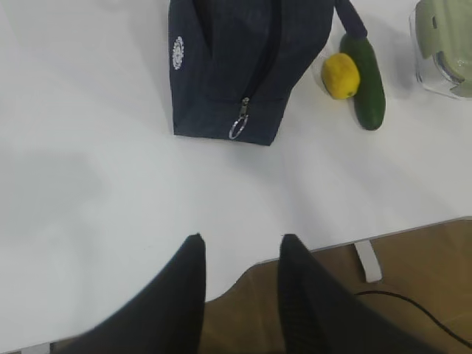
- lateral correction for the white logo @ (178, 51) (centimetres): 7.4 to the left
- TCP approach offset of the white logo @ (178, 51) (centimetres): 35.1
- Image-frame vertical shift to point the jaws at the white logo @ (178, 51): up
